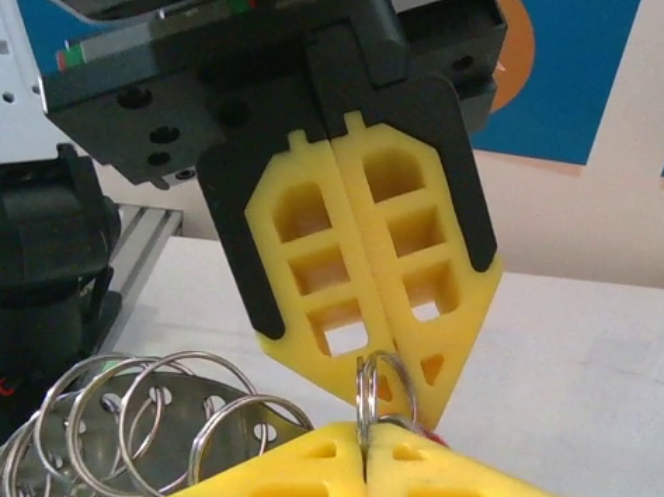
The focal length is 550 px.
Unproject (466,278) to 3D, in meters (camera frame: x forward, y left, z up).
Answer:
(0.111, -0.028, -0.006)

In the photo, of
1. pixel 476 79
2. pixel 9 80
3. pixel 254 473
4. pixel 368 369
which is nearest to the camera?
pixel 254 473

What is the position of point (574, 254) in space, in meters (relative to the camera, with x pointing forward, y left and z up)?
(0.739, -0.333, -0.009)

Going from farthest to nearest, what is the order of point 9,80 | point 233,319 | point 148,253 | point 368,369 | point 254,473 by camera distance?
point 148,253, point 233,319, point 9,80, point 368,369, point 254,473

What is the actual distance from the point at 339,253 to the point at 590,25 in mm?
633

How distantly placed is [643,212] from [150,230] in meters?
0.627

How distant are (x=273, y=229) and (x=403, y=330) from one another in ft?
0.109

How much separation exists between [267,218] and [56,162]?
0.272 m

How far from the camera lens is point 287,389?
1.344 feet

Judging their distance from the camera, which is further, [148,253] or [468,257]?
[148,253]

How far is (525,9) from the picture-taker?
59.9 centimetres

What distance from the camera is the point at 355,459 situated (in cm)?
7.7

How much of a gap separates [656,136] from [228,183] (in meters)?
0.721

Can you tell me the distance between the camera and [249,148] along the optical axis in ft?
0.358

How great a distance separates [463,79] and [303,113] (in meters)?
0.056

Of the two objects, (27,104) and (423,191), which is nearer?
(423,191)

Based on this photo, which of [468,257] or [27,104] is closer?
[468,257]

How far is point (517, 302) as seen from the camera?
0.594 metres

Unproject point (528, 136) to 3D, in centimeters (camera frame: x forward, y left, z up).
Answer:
(66.3, -24.1, 13.6)

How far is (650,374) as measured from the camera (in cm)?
49.7

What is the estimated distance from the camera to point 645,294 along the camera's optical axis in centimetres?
66.4

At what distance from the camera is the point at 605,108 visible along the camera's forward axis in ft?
2.147

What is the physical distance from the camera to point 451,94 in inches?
4.26
